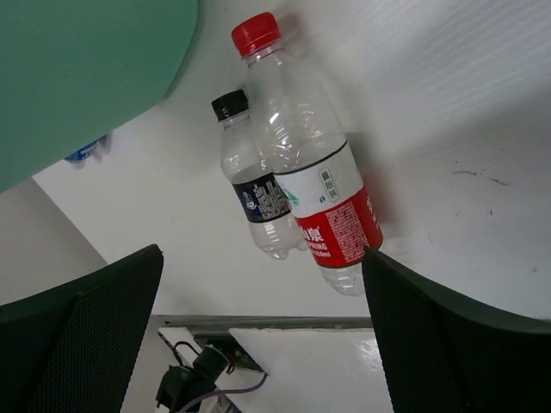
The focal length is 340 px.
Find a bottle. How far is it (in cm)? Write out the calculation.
Location: (305, 146)
Edge pixels: (273, 171), (345, 137)
Size in pixels = sqrt((345 - 273)^2 + (171 - 137)^2) = 80 px
Physical size: about 5.8 cm
Distance = focal length * physical size / size in pixels = 340 * 5.8 / 80 = 24.6 cm
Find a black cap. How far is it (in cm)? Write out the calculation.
Location: (232, 103)
Edge pixels: (226, 94), (235, 115)
Size in pixels = sqrt((235 - 226)^2 + (115 - 94)^2) = 23 px
Physical size: about 1.8 cm
Distance = focal length * physical size / size in pixels = 340 * 1.8 / 23 = 26.6 cm
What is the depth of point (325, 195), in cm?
24.1
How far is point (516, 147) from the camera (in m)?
0.207
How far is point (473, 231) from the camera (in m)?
0.256
